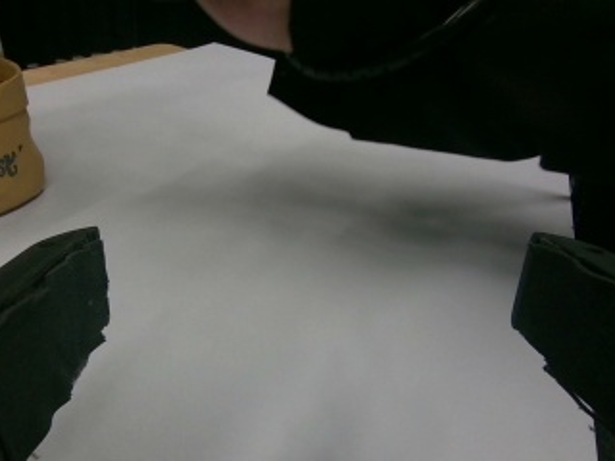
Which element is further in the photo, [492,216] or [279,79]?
[492,216]

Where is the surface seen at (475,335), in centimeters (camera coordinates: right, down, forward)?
(9.0, 5.6, 23.2)

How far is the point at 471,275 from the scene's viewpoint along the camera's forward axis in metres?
0.275

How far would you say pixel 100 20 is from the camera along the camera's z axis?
2.020m

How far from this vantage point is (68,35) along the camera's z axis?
6.396ft

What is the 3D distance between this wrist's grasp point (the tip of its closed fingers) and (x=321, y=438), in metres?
0.094

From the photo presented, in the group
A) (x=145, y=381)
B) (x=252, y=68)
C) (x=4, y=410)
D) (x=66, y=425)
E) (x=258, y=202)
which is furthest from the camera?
(x=252, y=68)

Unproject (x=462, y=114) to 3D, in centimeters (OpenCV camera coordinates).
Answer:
(8.0, -6.1, 22.5)

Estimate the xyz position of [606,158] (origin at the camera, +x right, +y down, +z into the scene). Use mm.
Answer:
(151, -37, 225)

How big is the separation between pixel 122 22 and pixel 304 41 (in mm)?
2301

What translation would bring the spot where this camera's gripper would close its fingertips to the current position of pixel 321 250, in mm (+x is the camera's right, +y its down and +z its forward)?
(8, 6, 152)

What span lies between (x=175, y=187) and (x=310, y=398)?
0.591 feet

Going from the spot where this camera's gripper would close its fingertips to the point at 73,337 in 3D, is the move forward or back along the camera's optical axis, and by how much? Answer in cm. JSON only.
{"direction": "back", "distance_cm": 4.0}

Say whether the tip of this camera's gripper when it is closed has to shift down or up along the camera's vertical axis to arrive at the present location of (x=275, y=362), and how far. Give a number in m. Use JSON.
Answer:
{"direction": "down", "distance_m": 0.054}

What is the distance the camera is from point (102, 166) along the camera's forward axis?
0.297 meters

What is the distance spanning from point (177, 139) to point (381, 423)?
27.8 centimetres

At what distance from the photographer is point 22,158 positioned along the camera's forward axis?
0.229m

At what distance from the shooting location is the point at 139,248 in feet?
0.769

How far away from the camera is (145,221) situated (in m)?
0.255

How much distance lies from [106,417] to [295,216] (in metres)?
0.175

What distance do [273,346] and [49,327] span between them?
141mm

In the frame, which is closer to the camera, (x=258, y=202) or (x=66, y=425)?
(x=66, y=425)

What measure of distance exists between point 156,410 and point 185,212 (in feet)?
0.457

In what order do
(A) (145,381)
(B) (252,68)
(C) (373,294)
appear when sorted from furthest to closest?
(B) (252,68), (C) (373,294), (A) (145,381)

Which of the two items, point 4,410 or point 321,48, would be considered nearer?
point 4,410

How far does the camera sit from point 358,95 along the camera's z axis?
9.22 inches

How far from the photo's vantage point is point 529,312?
8.9cm
